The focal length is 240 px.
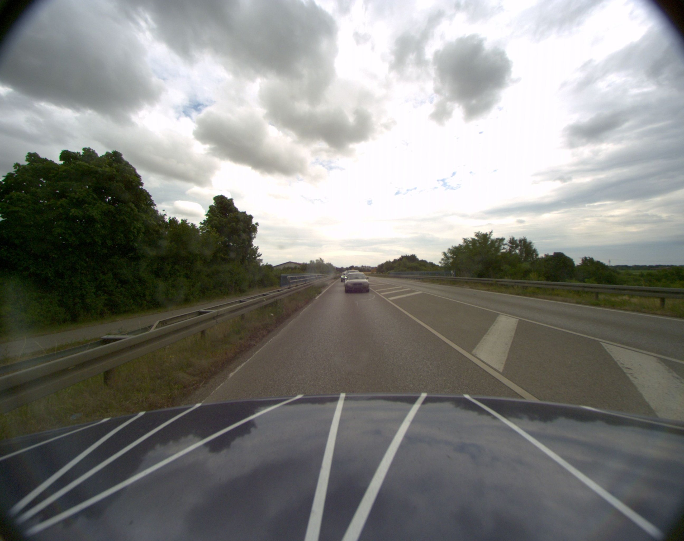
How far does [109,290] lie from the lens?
34.1ft

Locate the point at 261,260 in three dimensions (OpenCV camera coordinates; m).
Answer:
(-7.27, -1.18, 21.46)

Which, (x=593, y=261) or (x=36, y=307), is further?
(x=593, y=261)

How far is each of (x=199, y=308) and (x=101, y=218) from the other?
5.23 meters

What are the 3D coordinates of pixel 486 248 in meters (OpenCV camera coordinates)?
(13.39, -2.28, 22.45)

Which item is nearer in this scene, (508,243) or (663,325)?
(663,325)

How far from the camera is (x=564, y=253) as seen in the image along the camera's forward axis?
215 ft

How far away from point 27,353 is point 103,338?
1.40 metres

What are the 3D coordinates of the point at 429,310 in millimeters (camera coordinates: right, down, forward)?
(3452, 1484, 9613)

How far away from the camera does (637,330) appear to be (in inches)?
234

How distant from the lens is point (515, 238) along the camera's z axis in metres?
23.9

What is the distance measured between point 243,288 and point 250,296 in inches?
61.2

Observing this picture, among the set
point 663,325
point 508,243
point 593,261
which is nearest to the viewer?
point 663,325

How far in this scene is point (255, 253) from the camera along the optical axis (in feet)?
68.6

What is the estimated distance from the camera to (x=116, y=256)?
459 inches

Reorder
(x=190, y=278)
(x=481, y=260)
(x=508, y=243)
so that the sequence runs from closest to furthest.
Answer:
(x=190, y=278) → (x=481, y=260) → (x=508, y=243)

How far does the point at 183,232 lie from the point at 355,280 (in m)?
11.1

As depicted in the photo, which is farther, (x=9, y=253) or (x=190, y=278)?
(x=190, y=278)

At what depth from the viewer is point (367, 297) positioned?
14.9m

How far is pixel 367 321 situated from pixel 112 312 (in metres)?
10.9

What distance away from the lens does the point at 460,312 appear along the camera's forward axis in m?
8.81

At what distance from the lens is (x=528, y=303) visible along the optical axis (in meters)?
10.5

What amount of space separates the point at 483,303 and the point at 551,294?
3.57 metres
